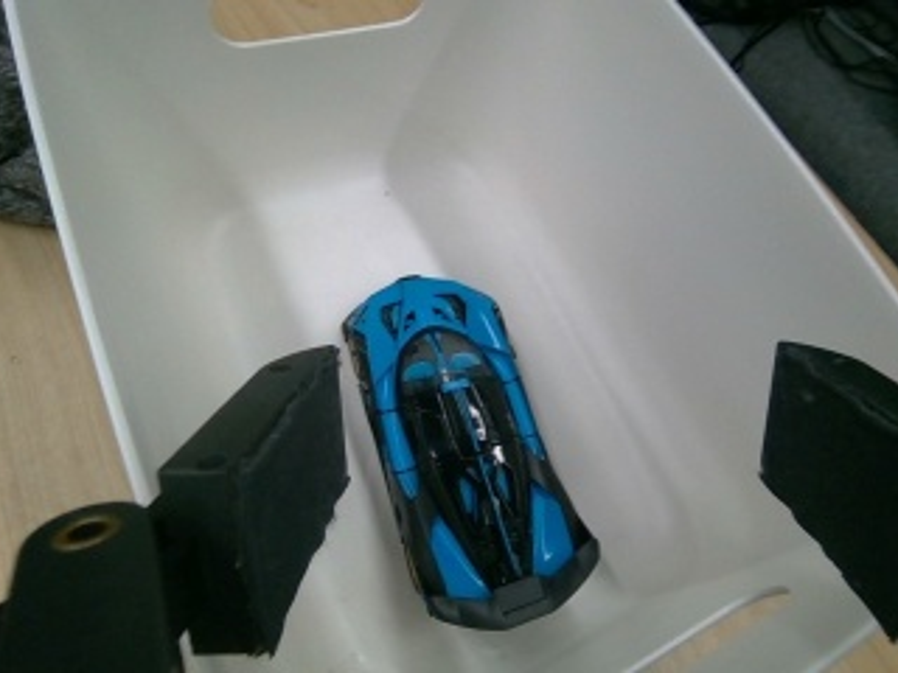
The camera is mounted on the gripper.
Q1. Estimate the distance between the camera and the bin. A rough figure will do.
A1. roughly 22 centimeters

Q2. Before I do anything, I need to know how wide the blue toy car is. A rough figure will do.
A2. roughly 6 centimeters

Q3. length the blue toy car please
A rough figure will do.
A3. roughly 14 centimeters

